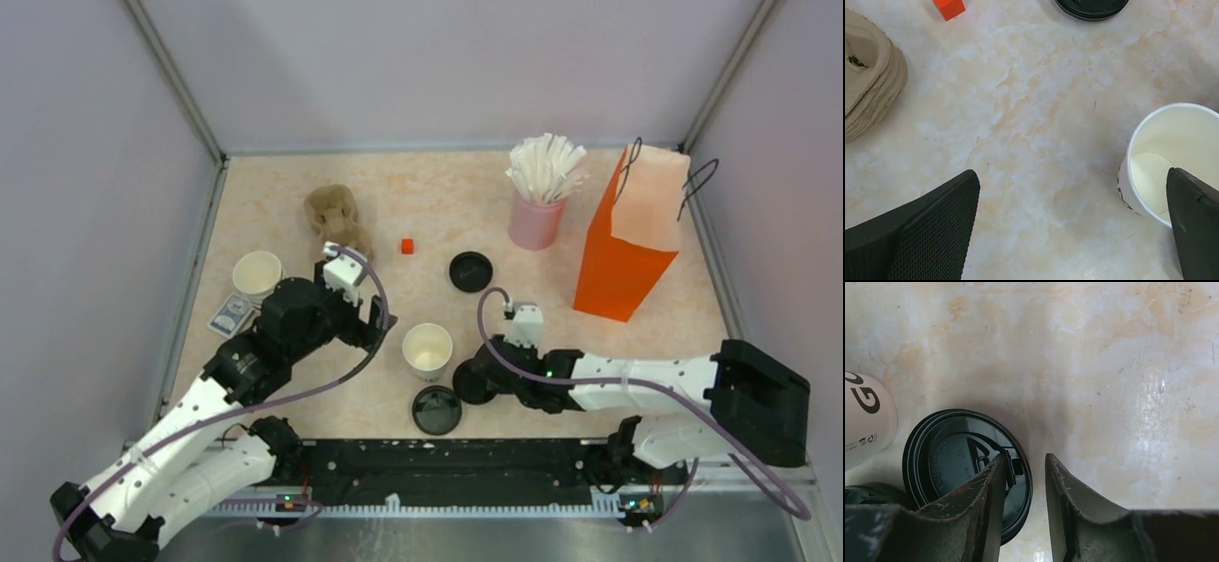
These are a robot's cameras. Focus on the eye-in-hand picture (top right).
### Do you need to move left to be aligned with the cup located at (1188, 149)? Yes or no?
no

### How far should I advance the hand so its fingertips are level with the cup located at (1188, 149)?
About 102 mm, forward only.

